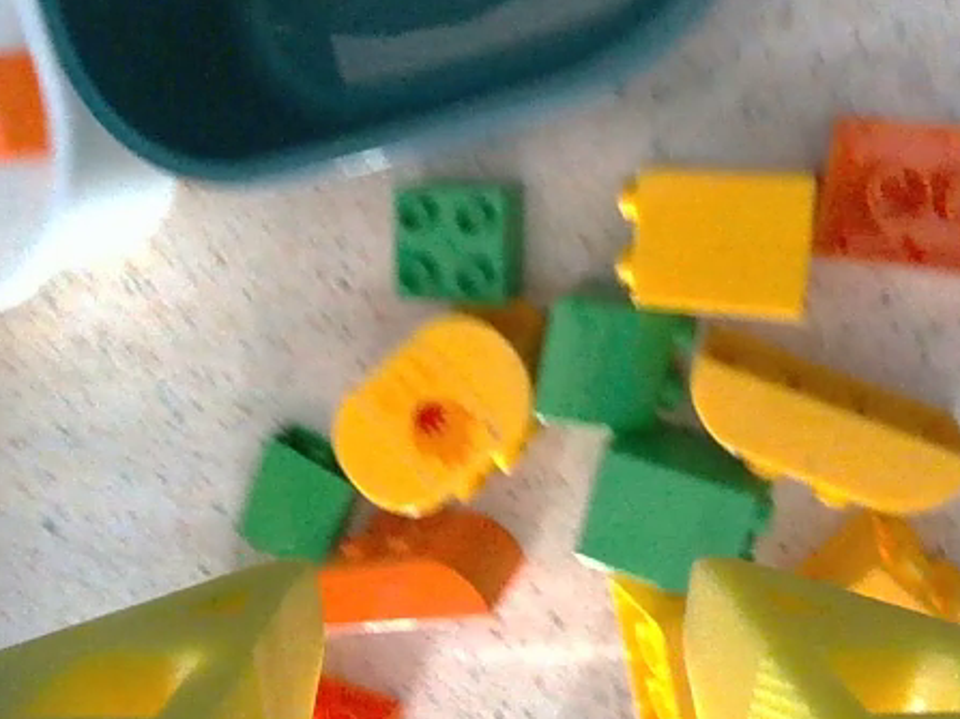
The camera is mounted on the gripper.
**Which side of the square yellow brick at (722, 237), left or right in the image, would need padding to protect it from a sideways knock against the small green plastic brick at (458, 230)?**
left

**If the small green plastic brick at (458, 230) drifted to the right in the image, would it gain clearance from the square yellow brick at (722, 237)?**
no

